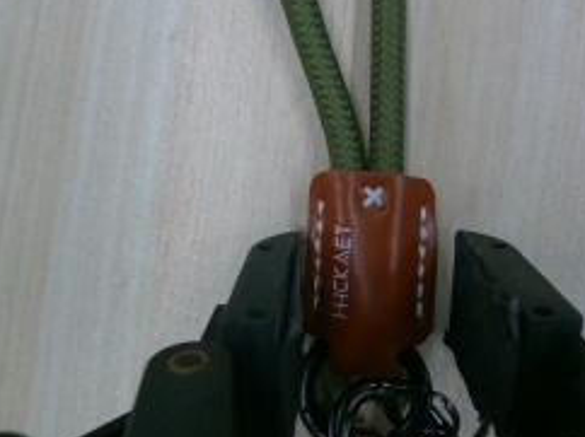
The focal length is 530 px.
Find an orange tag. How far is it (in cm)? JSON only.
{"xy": [371, 240], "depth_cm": 8.4}
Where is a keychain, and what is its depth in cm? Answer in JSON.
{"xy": [378, 423], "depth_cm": 10.7}
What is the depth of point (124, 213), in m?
0.110
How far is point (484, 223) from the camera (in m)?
0.111
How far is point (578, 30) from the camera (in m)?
0.111
